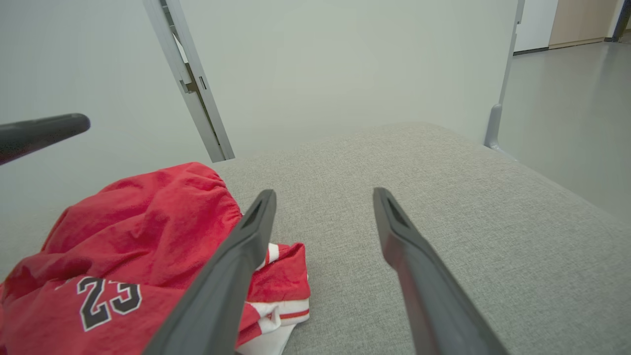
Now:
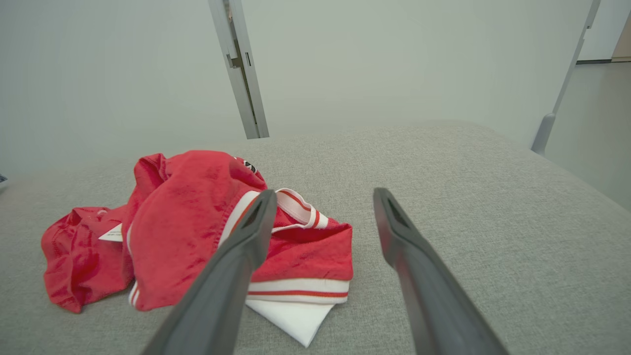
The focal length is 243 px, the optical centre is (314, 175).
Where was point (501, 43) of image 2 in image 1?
[442, 45]
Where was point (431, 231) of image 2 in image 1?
hidden
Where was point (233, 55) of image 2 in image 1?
[187, 80]
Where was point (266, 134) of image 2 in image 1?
[231, 155]
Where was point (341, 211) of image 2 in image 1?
[302, 227]
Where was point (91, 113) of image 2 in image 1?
[42, 155]
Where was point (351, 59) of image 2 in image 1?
[305, 74]
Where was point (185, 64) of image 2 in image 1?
[138, 94]
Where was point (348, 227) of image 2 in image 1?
[300, 245]
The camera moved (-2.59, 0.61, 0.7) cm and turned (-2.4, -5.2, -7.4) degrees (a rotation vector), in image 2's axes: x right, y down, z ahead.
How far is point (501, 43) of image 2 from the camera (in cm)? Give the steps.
Match in image 1: (442, 45)
Lens distortion: small
Corrected for the turn = (442, 45) rotated by (2.4, 5.2, 7.4) degrees = (493, 44)
Disparity in x = 493 - 501 = -8 px, too small to triangulate
Depth by eye ~ 67.4 cm
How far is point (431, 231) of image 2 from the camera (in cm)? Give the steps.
Match in image 1: hidden, so can't triangulate
Depth by eye ~ 24.2 cm
